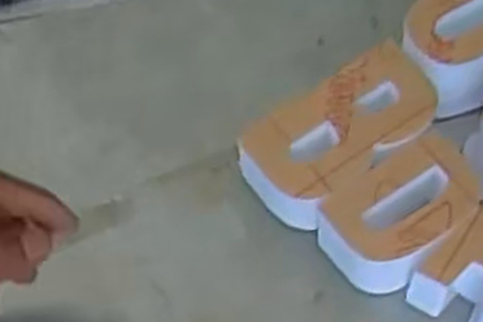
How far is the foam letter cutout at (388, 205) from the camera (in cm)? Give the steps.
Edges: (338, 271), (459, 150)
Physical span: about 9.5 cm
Apparent span = sqrt((459 - 338)^2 + (271 - 150)^2) = 171 px
Focal length: about 980 px
Distance from the camera = focal length * physical span / apparent span = 980 * 9.5 / 171 = 54.4 cm
